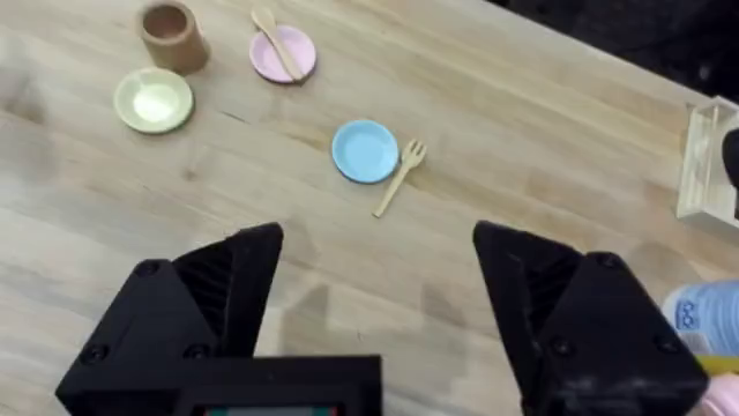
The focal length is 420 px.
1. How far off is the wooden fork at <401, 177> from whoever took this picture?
49.9 cm.
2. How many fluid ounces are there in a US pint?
16 fluid ounces
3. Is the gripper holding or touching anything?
No, its jaws are open and empty.
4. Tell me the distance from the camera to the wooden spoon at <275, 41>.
Depth: 51.9 cm.
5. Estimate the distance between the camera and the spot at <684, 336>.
The depth is 47.9 cm.
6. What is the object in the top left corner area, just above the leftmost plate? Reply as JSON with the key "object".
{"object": "brown wooden cup"}
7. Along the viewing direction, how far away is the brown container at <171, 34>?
I'd estimate 47.4 cm.
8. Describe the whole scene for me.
A black two-fingered gripper is held open over a light wooden tabletop. Small toy-like dishes in pastel colors are laid out on it, along with wooden utensils and a brown cup. On the right edge there are a pale wooden box and a partly visible light blue item with a label.
